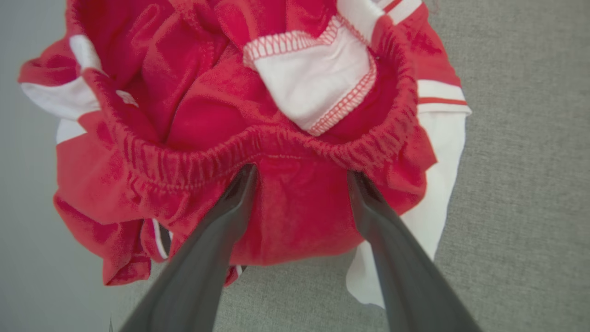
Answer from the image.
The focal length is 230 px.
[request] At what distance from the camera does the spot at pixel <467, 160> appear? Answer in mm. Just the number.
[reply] 130
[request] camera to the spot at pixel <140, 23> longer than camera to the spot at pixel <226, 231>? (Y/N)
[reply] Y
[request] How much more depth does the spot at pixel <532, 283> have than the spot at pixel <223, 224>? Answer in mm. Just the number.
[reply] 44
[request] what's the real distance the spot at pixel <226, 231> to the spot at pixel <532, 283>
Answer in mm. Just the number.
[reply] 167
